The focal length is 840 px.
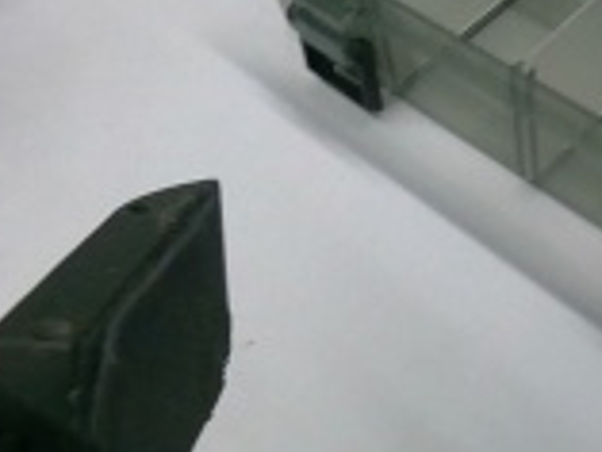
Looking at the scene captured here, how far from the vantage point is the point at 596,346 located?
0.172m

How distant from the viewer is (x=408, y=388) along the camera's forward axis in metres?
0.178

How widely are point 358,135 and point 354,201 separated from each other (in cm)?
2.1

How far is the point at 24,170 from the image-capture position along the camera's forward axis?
24.4 cm

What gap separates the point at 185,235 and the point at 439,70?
4.75 inches

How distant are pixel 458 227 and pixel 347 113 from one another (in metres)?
0.050

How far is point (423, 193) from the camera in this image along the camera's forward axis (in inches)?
8.10

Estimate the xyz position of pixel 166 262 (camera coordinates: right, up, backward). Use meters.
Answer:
(-0.012, -0.003, -0.082)

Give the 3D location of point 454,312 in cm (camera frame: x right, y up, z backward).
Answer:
(3.5, -1.9, -18.5)

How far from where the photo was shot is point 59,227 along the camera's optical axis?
23.0cm

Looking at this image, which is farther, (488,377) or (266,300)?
(266,300)

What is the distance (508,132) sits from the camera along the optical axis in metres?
0.188

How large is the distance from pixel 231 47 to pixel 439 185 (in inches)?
3.32

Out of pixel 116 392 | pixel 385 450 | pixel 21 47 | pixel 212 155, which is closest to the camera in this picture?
pixel 116 392

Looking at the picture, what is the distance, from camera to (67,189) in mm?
237

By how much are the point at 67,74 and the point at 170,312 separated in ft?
0.648

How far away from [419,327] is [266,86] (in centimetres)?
9.1

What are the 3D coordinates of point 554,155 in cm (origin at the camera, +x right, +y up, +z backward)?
(5.5, 1.5, -17.6)

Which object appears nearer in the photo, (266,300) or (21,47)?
(266,300)

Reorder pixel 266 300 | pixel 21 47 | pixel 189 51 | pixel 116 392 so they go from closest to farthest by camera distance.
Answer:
pixel 116 392
pixel 266 300
pixel 189 51
pixel 21 47

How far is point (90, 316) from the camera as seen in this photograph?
0.071 meters

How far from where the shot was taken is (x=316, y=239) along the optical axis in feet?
0.678
